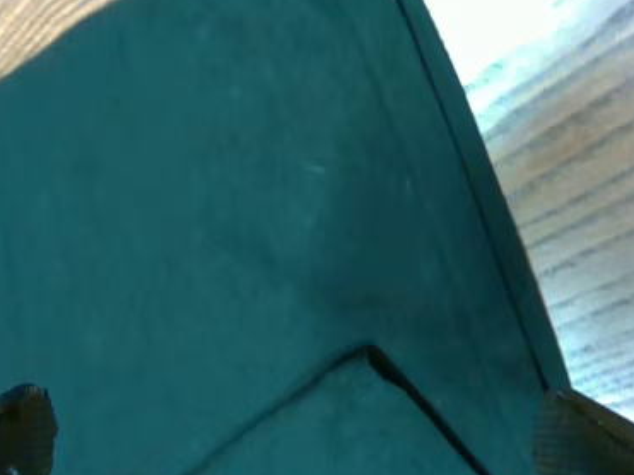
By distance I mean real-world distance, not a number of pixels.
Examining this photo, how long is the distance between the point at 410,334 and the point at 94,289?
150mm

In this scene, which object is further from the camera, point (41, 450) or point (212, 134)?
point (212, 134)

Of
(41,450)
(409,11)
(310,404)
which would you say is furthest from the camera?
(310,404)

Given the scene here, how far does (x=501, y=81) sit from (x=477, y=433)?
13.0 cm

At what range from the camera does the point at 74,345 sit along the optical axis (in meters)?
0.276

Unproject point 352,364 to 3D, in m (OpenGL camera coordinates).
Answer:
(0.014, -0.051, -0.225)

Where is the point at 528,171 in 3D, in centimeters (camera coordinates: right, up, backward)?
(6.9, 2.2, -18.3)

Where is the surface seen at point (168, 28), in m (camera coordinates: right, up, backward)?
(-0.058, 0.082, -0.211)

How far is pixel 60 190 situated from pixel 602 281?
226 mm

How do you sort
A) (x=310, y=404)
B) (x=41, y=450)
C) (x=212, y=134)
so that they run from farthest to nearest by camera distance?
(x=310, y=404) → (x=212, y=134) → (x=41, y=450)

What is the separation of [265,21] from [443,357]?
0.461 feet

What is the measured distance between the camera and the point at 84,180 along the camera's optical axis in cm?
24.6

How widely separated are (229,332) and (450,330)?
93 mm

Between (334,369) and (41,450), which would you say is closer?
(41,450)

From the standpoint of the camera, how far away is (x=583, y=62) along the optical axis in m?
0.169

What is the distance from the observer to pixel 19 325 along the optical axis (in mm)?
286

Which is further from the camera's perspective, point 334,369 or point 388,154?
point 334,369

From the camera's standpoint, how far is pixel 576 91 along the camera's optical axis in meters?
0.172

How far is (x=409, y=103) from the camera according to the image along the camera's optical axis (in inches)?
7.44

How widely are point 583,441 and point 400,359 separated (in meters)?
0.136

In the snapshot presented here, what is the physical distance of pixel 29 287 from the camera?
0.276m

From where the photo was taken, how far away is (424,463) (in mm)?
227

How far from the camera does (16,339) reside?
0.289 meters
